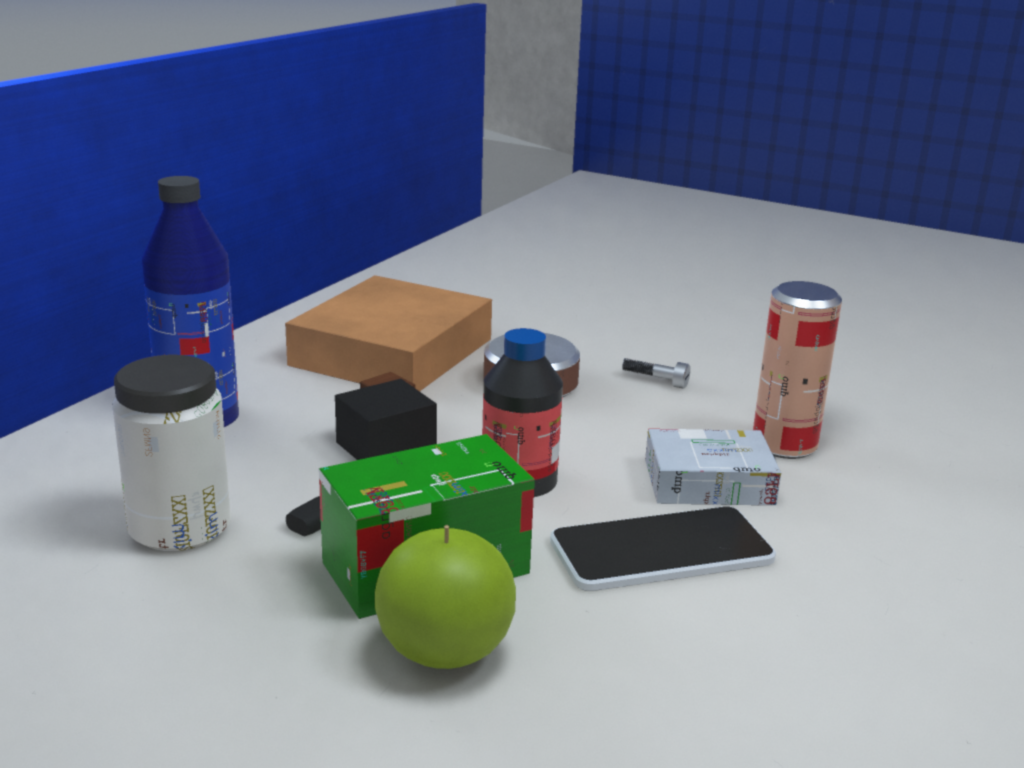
From the viewpoint of this photo, the phone @ column 660, row 548 is 778 millimetres away.
The range from the camera to the bottle @ column 190, row 288 is 875 millimetres.
The real-world distance between pixel column 118, row 393 and the phone @ column 660, row 548 is approximately 368 millimetres.
Depth-wise, of pixel column 160, row 498 and the box @ column 389, row 332, the nearer is pixel column 160, row 498.
